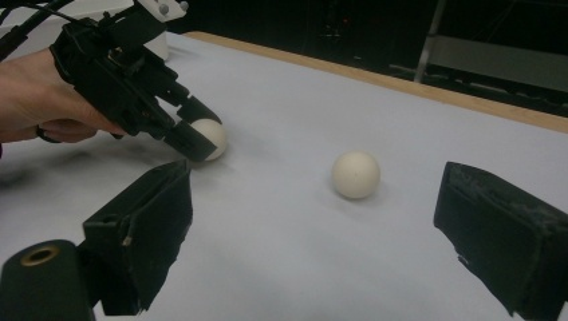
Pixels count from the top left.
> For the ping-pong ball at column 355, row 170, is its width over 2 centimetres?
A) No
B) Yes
B)
